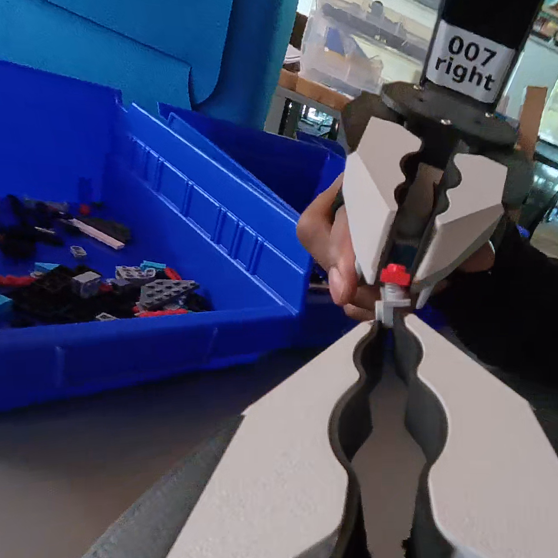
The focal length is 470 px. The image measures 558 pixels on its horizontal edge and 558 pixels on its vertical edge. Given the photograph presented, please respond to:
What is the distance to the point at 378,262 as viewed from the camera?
0.15 m

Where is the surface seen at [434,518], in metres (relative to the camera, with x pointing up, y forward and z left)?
(-0.037, 0.064, -0.023)

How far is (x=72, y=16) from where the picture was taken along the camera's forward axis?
552mm

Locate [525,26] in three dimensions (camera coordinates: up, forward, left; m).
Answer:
(0.115, 0.226, -0.116)

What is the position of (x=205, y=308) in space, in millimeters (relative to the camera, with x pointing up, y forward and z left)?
(-27, 381, 51)

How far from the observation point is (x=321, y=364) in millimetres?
109

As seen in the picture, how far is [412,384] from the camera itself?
101 mm

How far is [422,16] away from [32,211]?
157.0 centimetres

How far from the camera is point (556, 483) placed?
0.07 m

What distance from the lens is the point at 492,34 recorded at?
23.5 cm

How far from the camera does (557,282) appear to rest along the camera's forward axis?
37.3 cm

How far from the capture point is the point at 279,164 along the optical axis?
61.4 centimetres

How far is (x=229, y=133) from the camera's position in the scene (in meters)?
0.57

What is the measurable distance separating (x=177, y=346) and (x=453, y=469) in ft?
0.71
